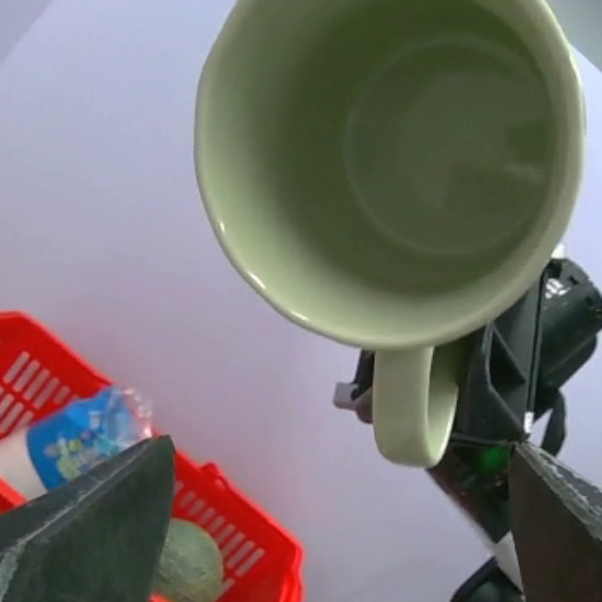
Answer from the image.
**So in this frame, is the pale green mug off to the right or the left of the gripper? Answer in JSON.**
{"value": "right"}

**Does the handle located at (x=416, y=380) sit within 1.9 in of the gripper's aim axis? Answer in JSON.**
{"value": true}

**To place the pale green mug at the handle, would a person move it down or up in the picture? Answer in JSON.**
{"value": "down"}

